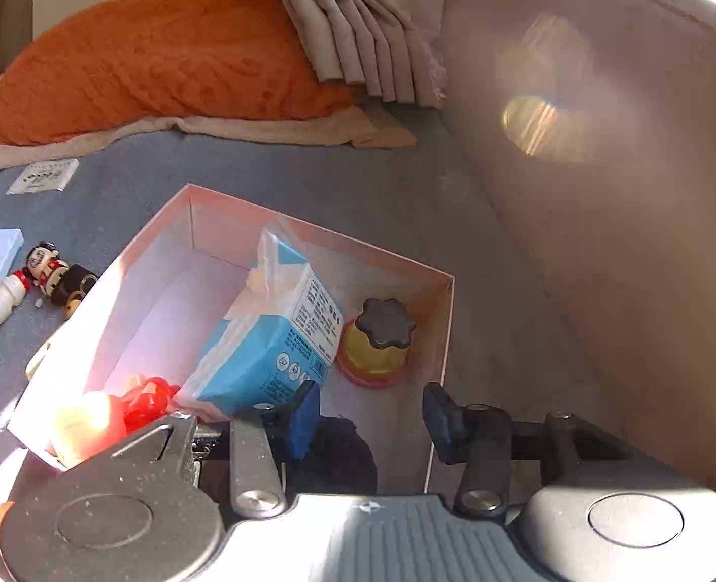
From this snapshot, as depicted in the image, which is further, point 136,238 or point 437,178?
point 437,178

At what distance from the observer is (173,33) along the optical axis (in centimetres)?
41.6

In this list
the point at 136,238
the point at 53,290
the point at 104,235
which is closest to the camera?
the point at 136,238

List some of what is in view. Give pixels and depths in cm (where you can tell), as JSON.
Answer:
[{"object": "dark cap", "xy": [377, 342], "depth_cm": 22.9}, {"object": "beige wall", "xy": [618, 185], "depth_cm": 24.7}, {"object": "pink box", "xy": [443, 312], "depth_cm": 23.7}, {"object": "red toy", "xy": [146, 404], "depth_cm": 15.9}, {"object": "blue tissue pack", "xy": [274, 342]}]

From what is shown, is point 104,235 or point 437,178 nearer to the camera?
point 104,235

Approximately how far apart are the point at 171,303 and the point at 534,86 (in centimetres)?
39.4

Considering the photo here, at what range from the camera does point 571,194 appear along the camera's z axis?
29.9 centimetres

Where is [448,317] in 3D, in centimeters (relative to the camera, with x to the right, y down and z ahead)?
(5.5, 1.6, 22.8)

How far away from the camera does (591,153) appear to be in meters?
0.27

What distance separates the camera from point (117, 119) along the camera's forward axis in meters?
0.37

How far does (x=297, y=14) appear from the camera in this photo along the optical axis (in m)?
0.40

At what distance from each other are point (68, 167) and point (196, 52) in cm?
22.4

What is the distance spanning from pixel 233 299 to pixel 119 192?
0.19 meters

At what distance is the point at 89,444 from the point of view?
0.444 feet

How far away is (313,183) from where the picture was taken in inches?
14.94

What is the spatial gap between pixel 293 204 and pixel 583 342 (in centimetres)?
29.5

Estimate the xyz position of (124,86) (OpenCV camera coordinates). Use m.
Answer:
(-0.295, -0.258, 0.360)

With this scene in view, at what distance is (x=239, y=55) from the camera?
40.7cm
